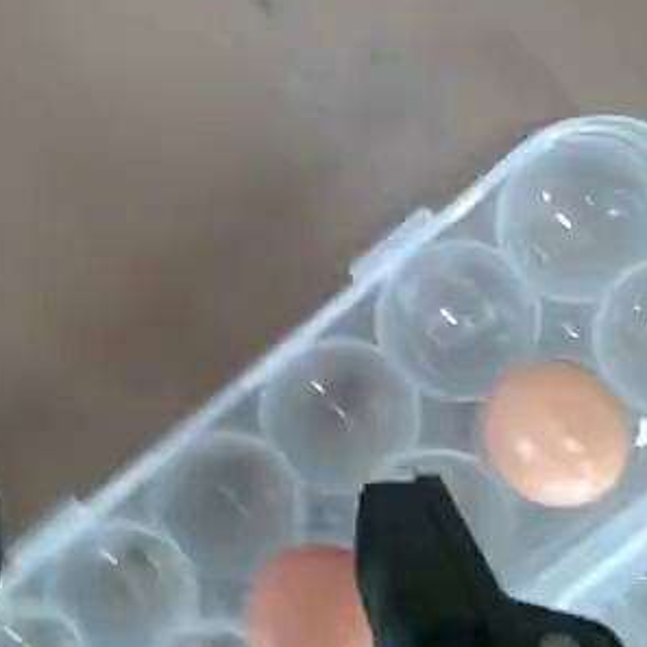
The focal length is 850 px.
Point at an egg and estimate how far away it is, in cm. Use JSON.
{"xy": [552, 423], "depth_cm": 24.2}
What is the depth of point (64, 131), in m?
0.287
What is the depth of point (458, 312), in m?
0.269
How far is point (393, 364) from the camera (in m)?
0.265
